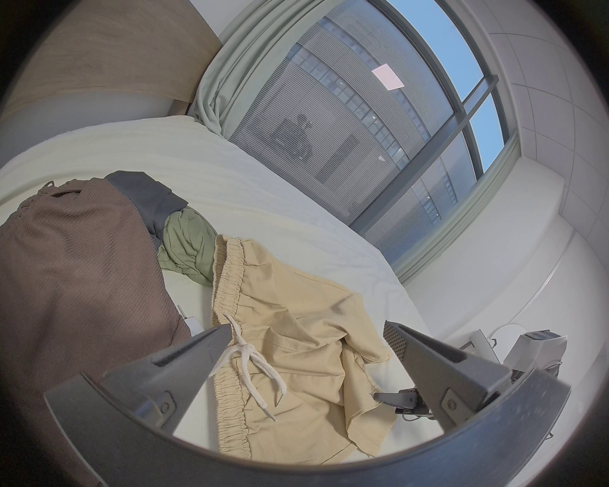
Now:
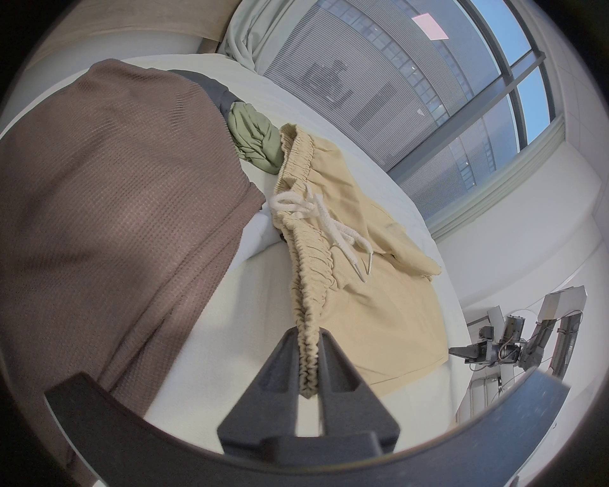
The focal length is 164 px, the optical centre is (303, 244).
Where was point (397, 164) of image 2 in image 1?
[364, 212]
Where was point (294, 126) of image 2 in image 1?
[225, 243]
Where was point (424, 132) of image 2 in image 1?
[386, 179]
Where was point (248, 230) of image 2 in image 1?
hidden
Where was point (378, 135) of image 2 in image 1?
[343, 187]
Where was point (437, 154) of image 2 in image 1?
[400, 198]
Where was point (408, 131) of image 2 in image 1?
[370, 180]
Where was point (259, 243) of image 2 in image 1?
hidden
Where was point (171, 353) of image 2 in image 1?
out of view
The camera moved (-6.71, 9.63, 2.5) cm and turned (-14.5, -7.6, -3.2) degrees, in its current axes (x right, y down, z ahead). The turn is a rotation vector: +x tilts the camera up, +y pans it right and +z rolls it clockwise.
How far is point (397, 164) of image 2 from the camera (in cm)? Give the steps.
In image 1: (364, 212)
Lens distortion: too large to triangulate
Estimated depth: about 127.5 cm
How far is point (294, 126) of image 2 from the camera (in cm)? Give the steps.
In image 1: (225, 243)
Lens distortion: too large to triangulate
Estimated depth: about 20.1 cm
